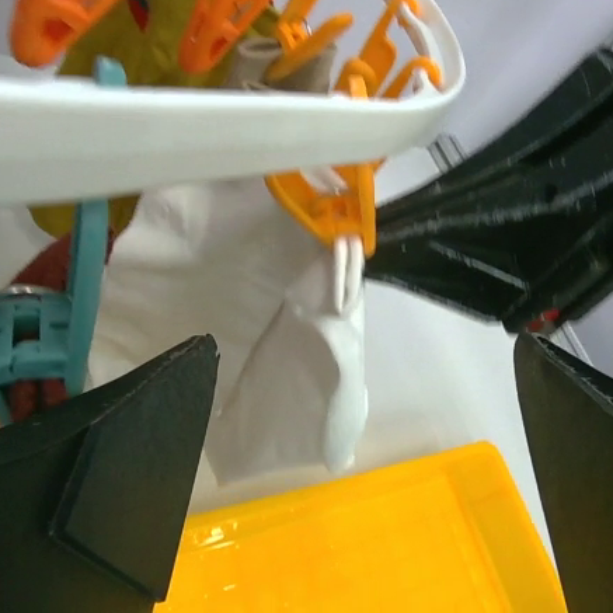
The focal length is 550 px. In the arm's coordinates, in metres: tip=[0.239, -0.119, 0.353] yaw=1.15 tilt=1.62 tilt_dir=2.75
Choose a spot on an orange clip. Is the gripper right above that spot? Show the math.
Orange clip: at (54, 13)
Spot straight below the gripper: (103, 605)
Gap right in the image: about -0.113 m
Gap up in the image: about 0.090 m
Image right, in the arm's axes = (cos(yaw), sin(yaw)) = (cos(1.15), sin(1.15)) = (0.408, 0.913)
Image up, in the arm's axes = (-sin(yaw), cos(yaw)) = (-0.913, 0.408)
Move = gap right * image right + gap up * image up = -0.113 * (0.408, 0.913) + 0.090 * (-0.913, 0.408) = (-0.128, -0.066) m
Goal = tip + move = (0.239, -0.119) + (-0.128, -0.066) = (0.111, -0.185) m
Length of the move = sqrt((-0.128)^2 + (-0.066)^2) = 0.144 m
Lined up (within 0.02 m)? 0.144 >= 0.02, so no
